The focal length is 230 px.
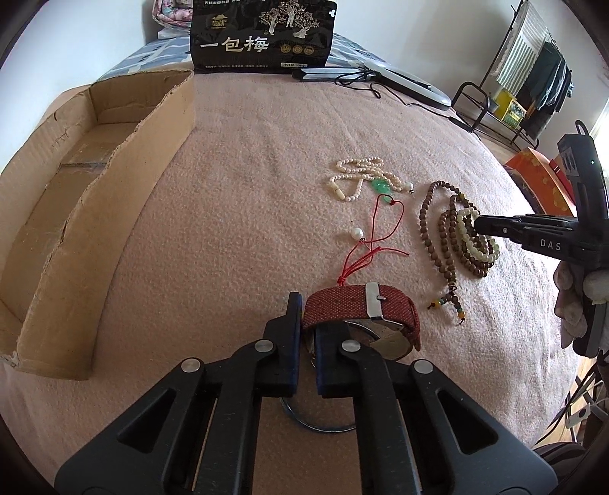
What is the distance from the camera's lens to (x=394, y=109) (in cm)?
33.7

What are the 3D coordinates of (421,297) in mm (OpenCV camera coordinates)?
(85, 42, 152)

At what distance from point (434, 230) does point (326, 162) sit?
0.390ft

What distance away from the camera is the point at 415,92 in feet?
1.315

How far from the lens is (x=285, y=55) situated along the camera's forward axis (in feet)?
0.992

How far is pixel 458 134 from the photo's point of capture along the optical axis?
0.365 m

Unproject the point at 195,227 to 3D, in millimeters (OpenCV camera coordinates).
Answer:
(-75, -8, 147)

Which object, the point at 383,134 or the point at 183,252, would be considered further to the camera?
the point at 383,134

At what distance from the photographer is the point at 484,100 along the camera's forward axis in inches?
50.33

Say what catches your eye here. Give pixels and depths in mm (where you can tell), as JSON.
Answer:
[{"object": "red woven watch strap", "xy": [357, 306], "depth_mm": 92}, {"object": "green pendant", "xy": [378, 185], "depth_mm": 207}, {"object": "clothes rack", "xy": [528, 76]}, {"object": "black snack bag", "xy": [262, 36]}, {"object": "open cardboard box", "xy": [95, 160]}, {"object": "dark bangle", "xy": [319, 429]}]

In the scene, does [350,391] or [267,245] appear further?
[267,245]

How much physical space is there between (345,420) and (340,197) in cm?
16.0

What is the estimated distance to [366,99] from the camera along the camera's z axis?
1.094ft

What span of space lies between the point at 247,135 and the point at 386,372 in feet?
0.731

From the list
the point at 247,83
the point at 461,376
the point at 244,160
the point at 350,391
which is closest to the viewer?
the point at 350,391

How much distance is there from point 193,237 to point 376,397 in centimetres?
13.7

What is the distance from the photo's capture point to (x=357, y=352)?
7.4 centimetres

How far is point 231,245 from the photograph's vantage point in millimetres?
146
